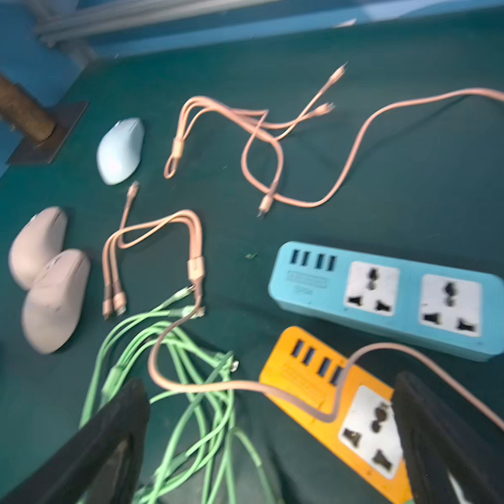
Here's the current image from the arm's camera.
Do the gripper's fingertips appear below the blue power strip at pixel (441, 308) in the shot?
Yes.
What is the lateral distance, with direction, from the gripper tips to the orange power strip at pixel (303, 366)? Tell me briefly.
Estimate: 2.7 cm right.
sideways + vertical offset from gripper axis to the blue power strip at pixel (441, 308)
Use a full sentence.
It's 12.0 cm right and 4.0 cm down in the gripper's frame.
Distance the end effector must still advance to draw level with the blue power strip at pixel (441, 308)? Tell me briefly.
9.1 cm forward.
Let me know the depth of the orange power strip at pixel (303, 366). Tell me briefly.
20.3 cm.
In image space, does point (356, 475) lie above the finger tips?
No.
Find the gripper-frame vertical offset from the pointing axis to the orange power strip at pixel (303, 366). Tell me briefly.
Go 8.0 cm down.
